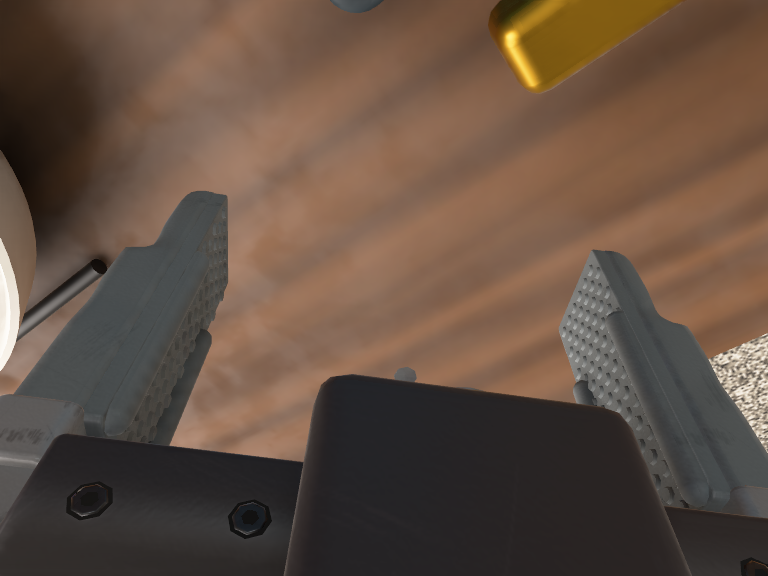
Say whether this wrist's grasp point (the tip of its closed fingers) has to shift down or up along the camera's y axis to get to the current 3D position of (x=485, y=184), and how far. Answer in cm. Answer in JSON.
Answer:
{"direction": "up", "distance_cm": 3.1}

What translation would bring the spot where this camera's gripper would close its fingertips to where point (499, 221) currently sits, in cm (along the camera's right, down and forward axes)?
(3.7, -1.9, 5.7)

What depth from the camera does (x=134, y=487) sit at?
0.067 m

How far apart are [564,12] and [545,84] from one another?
15 mm

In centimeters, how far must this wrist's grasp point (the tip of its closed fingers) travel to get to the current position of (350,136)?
6.3

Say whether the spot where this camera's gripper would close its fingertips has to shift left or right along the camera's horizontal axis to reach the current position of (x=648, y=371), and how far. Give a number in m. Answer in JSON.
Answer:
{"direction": "right", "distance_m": 0.047}

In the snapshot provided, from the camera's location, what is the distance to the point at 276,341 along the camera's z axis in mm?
251

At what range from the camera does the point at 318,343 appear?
0.251 metres

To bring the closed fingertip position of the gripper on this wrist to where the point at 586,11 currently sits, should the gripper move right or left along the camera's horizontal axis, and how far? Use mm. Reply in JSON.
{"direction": "right", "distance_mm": 34}

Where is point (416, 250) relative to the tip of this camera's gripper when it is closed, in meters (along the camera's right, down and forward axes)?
(0.007, -0.008, 0.065)

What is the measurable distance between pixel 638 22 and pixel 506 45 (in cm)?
2.6

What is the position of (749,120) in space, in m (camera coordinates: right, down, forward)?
(0.121, -0.055, 0.192)

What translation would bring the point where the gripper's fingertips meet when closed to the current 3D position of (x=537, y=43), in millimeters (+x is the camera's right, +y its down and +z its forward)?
(25, -43, -41)

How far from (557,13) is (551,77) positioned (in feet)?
0.042

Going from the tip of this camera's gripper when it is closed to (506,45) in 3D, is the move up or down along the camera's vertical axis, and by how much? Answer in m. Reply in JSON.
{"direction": "up", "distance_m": 0.043}

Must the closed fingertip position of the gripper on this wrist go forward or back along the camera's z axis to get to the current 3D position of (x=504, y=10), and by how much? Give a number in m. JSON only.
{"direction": "back", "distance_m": 0.040}

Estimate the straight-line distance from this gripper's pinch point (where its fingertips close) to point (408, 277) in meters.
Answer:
0.072

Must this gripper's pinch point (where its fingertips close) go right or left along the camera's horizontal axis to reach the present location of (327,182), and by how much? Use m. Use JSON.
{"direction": "left", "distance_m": 0.026}

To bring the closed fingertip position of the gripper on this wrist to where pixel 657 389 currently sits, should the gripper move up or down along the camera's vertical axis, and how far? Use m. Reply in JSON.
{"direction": "down", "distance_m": 0.025}

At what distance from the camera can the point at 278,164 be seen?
0.204 meters
